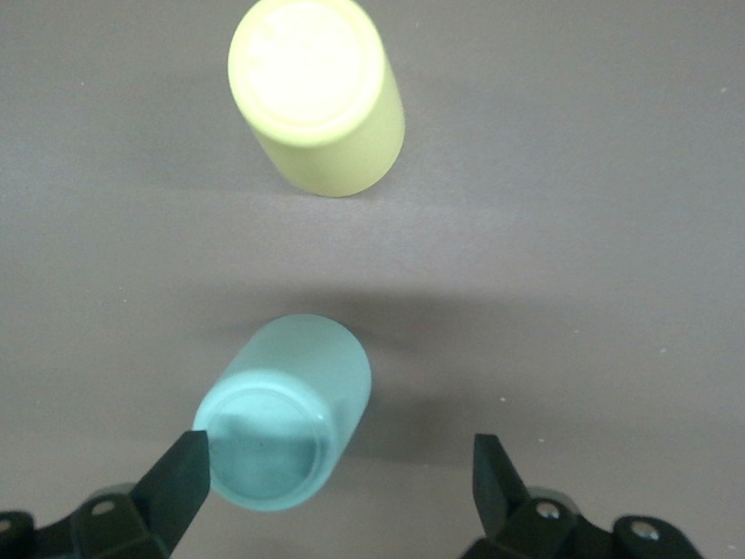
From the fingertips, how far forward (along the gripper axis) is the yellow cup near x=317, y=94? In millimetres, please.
8 millimetres
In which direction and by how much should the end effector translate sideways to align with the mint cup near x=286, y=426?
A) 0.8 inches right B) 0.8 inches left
B)
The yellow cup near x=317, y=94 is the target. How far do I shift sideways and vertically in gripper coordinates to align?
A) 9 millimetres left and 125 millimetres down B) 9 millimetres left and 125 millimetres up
B)
